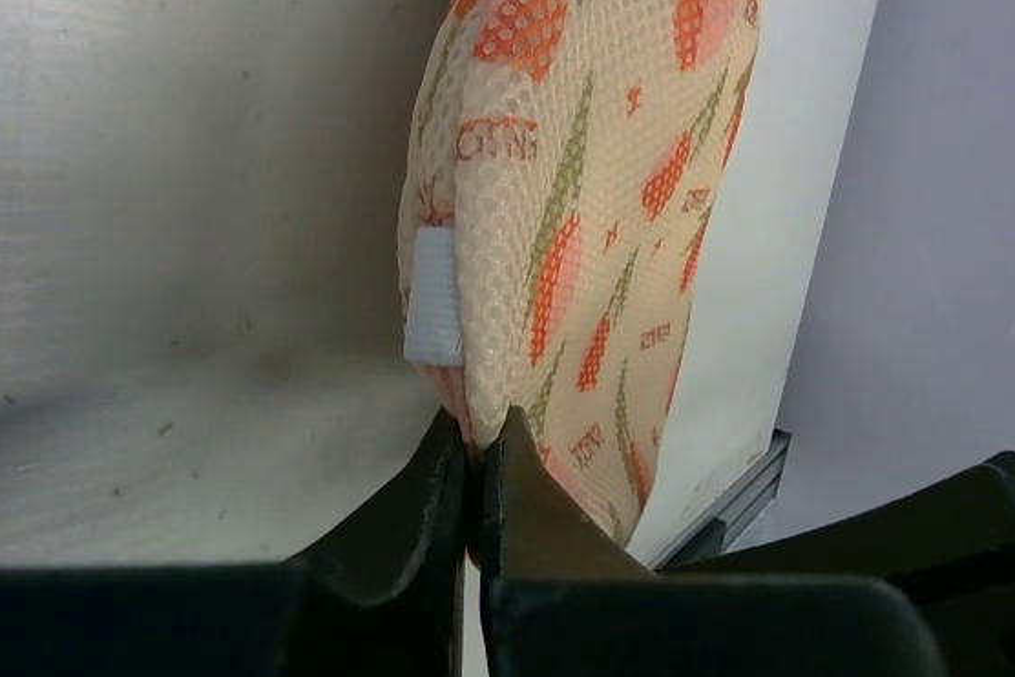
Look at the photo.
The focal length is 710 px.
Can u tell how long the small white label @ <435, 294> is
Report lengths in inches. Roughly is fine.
That's around 1 inch.

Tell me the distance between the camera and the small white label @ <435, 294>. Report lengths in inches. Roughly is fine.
I'd say 5 inches.

